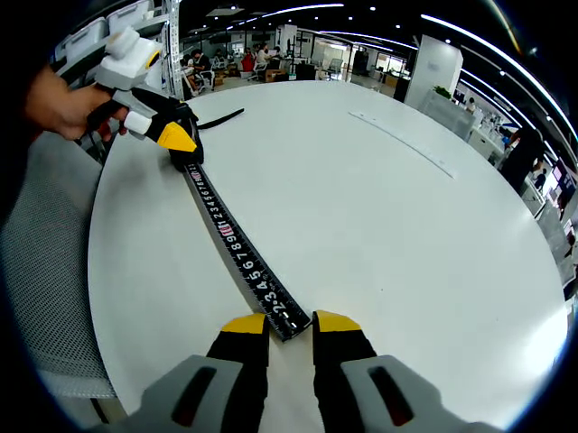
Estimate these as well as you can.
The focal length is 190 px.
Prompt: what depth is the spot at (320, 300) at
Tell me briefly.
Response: Approximately 13.6cm.

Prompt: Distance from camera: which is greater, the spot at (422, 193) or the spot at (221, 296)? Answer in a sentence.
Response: That's the spot at (422, 193).

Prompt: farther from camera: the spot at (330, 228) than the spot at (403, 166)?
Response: Nope

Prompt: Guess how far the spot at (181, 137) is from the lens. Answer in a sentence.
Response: Its depth is about 17.7cm.

